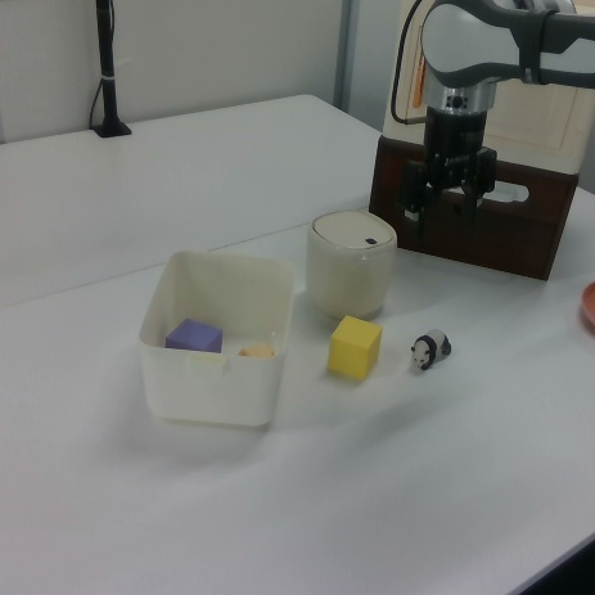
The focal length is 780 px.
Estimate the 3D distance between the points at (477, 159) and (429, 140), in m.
0.08
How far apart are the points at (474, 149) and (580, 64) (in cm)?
27.3
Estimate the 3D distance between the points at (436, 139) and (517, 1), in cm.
21.0
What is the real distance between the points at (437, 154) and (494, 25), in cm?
24.1
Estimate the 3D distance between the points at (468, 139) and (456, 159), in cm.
4.4
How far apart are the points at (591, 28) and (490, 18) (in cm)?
10.5
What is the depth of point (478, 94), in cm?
92.0
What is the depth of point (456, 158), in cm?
99.0
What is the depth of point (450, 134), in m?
0.95
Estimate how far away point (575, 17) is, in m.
0.70
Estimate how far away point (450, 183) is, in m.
1.00
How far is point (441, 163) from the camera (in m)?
0.98
